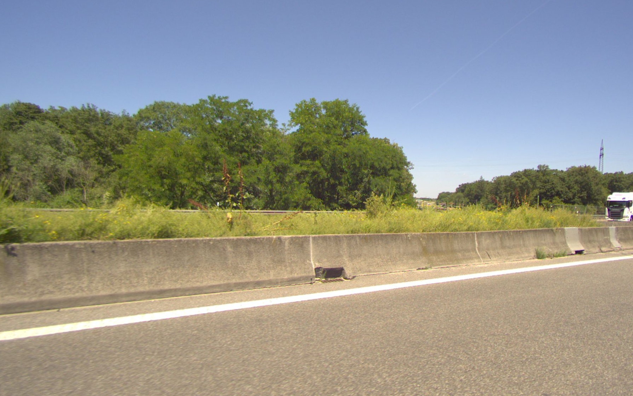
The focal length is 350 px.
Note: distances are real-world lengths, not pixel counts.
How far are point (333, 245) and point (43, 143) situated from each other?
136 feet

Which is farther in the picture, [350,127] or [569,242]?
[350,127]

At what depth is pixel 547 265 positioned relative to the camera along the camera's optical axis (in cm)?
938

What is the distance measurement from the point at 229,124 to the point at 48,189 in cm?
2021

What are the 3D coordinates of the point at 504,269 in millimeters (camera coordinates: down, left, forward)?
(1688, -4618, 8438)

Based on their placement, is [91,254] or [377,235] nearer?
[91,254]

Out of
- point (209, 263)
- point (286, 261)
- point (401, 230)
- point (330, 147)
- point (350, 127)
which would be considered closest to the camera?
point (209, 263)

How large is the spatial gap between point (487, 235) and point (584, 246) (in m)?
5.22

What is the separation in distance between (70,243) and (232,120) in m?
27.8

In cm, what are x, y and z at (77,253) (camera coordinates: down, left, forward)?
(80, 357, 530)

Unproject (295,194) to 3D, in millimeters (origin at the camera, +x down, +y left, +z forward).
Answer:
(-441, 2346, 39495)

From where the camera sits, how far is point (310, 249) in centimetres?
717

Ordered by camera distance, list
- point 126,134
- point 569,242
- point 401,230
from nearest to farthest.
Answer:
point 401,230 < point 569,242 < point 126,134

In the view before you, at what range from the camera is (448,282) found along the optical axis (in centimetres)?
694

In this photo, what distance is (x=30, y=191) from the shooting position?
34.5 m

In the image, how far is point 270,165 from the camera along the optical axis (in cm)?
3303

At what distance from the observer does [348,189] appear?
43.1 m

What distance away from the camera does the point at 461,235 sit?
30.6 feet

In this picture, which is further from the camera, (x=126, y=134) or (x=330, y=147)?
(x=126, y=134)

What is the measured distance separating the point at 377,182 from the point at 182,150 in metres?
20.9

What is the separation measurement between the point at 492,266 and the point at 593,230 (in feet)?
23.3

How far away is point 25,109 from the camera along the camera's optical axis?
5365cm

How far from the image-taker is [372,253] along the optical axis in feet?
25.8
